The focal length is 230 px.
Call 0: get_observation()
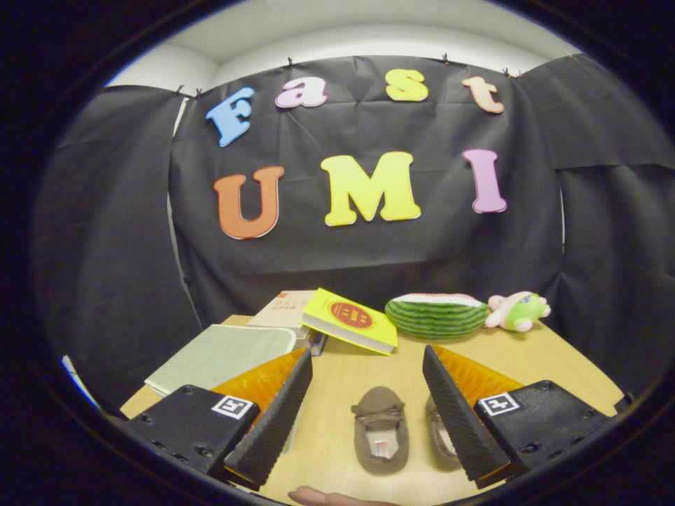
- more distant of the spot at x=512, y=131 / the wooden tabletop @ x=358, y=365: the spot at x=512, y=131
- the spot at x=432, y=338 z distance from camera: 0.55 m
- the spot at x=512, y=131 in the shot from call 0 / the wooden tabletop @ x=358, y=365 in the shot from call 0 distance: 1.18 m
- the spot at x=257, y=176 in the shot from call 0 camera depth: 0.84 m
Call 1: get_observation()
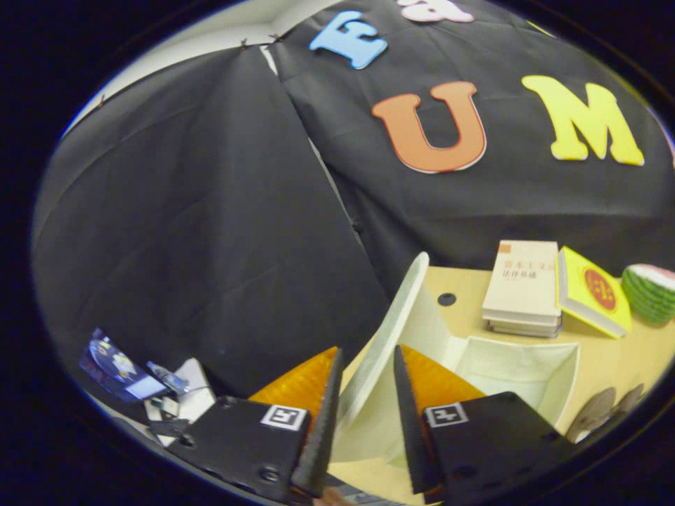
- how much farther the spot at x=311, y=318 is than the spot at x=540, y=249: 0.46 m
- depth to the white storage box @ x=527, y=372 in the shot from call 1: 0.23 m
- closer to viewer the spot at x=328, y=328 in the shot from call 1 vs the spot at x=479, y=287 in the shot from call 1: the spot at x=479, y=287 in the shot from call 1
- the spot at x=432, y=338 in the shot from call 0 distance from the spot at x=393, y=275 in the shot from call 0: 0.32 m
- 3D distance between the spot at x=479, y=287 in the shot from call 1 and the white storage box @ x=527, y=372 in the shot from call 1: 0.38 m
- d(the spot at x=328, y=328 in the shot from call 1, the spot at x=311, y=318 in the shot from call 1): 0.10 m
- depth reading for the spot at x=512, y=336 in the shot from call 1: 0.37 m
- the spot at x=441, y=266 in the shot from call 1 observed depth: 0.78 m
